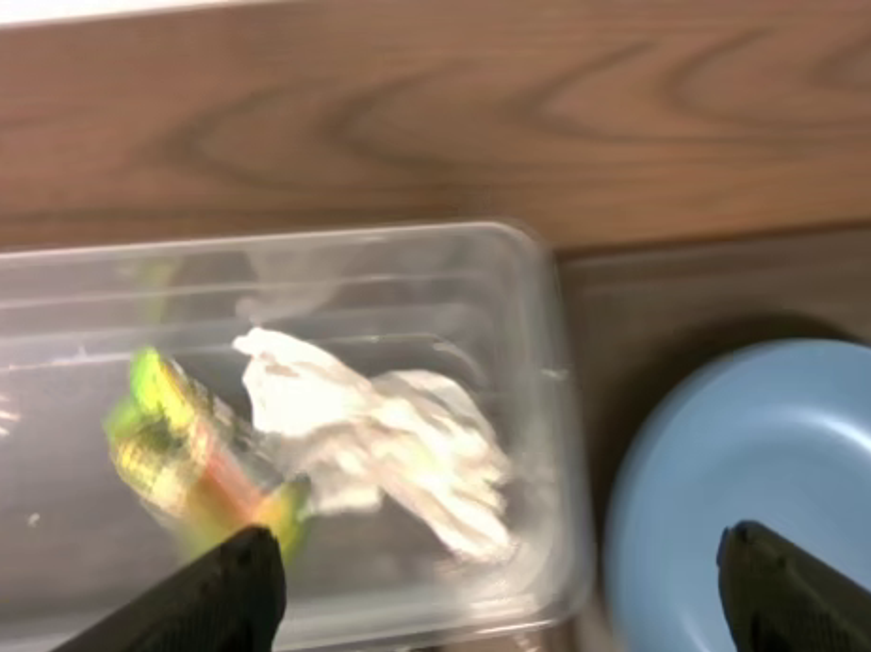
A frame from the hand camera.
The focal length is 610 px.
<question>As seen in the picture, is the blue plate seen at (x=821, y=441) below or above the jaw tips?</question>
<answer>Above.</answer>
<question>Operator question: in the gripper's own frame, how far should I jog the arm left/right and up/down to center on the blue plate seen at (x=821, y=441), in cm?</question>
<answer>Right 16 cm / down 11 cm.</answer>
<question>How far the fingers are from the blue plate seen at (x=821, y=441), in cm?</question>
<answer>Roughly 27 cm.</answer>
